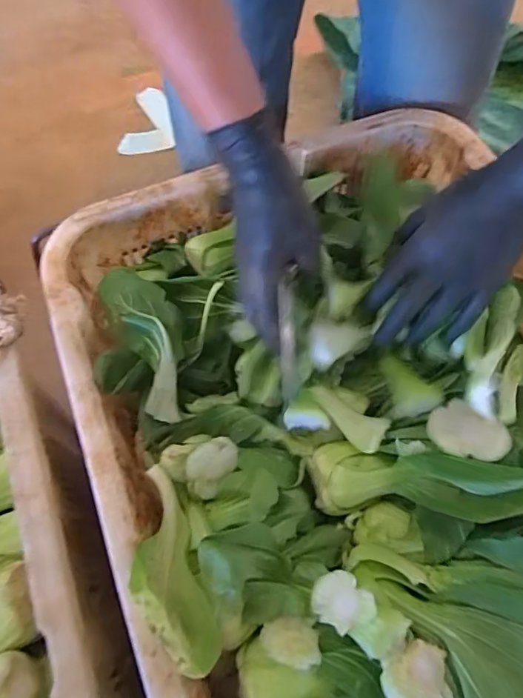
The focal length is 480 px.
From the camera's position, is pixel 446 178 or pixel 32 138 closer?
pixel 446 178

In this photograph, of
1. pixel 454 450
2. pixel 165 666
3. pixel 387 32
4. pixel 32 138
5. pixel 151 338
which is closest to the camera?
pixel 165 666

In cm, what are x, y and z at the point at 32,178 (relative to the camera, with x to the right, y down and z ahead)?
(-64.3, -48.1, 134.8)

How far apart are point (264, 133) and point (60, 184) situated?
1.233 m

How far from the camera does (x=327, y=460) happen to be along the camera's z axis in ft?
1.281

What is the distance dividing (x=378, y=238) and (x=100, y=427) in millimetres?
303

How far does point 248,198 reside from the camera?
341 mm

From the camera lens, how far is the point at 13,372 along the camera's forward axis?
412 mm

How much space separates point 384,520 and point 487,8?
0.497 metres

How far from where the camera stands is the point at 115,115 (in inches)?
56.04

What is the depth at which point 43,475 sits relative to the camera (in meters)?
0.376

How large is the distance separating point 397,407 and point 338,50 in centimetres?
117.5

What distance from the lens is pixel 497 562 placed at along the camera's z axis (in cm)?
35.0

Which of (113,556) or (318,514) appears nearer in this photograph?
(113,556)

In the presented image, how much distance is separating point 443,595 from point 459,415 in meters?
0.140

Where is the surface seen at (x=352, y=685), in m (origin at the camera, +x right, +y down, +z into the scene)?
(0.062, 0.229, 0.325)

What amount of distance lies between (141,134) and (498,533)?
1.294m

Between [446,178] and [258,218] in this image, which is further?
[446,178]

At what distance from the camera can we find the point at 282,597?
1.144 ft

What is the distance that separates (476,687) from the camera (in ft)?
1.009

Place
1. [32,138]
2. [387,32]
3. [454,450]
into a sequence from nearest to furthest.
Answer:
[454,450], [387,32], [32,138]

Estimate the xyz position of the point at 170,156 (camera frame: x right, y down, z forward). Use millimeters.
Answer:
(-273, -573, 1427)

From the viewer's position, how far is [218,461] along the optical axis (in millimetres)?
400
